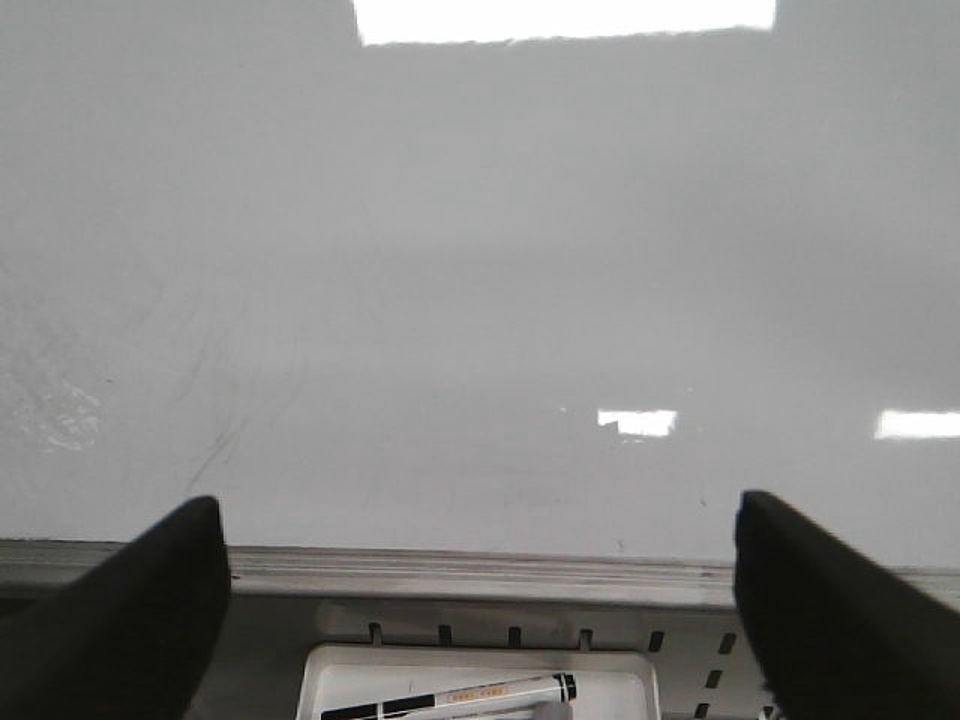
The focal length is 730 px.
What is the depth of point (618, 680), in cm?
42.7
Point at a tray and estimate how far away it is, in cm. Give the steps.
Position in the image: (338, 666)
Endpoints: (302, 682), (657, 682)
Span in pixels = 657 - 302 = 355 px
Real span ~ 19.9 cm
Distance from the camera = focal length * real span / span in pixels = 730 * 19.9 / 355 = 40.9 cm
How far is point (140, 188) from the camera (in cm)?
31.4
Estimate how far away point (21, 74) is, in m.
0.315
